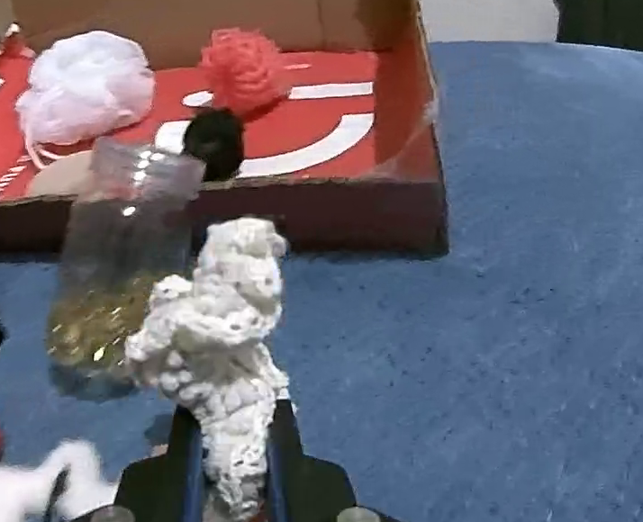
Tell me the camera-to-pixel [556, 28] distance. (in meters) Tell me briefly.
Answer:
It's about 1.203 metres away.
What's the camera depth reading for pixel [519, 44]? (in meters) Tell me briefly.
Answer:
About 0.428 metres.
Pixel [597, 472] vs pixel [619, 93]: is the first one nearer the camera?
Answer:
Yes.
